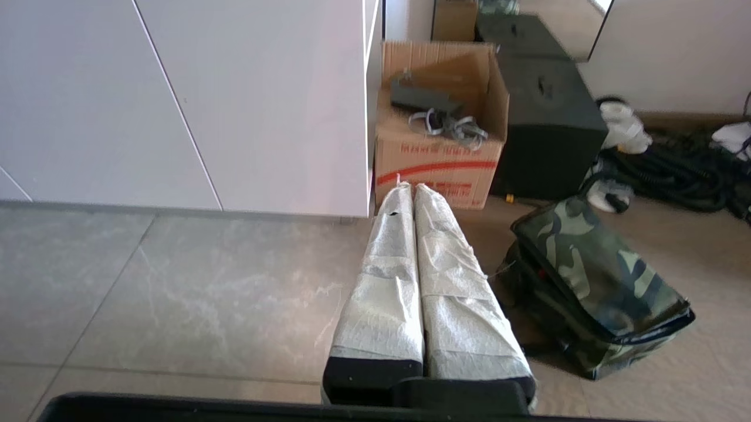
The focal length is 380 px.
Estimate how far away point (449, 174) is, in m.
0.963
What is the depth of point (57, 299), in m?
0.865
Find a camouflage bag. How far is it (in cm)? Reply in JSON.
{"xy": [582, 283], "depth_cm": 71.7}
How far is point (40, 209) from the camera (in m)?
1.063
